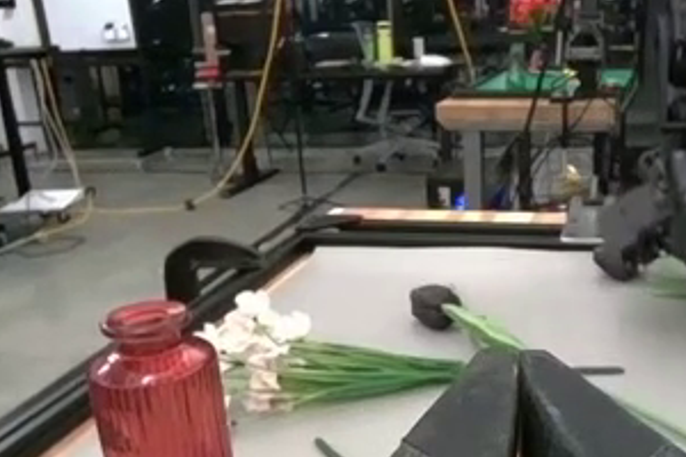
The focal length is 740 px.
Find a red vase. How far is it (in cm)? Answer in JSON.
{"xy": [158, 412], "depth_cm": 29.0}
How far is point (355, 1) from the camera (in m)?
4.939
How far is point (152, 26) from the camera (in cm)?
505.4
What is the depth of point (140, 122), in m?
5.345
